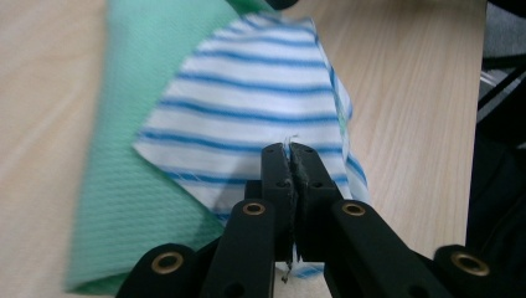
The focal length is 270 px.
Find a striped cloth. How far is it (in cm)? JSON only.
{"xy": [254, 96], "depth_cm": 13.2}
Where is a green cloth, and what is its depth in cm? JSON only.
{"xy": [138, 212], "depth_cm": 12.0}
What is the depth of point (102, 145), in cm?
12.9
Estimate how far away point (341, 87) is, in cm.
16.4
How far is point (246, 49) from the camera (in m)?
0.147
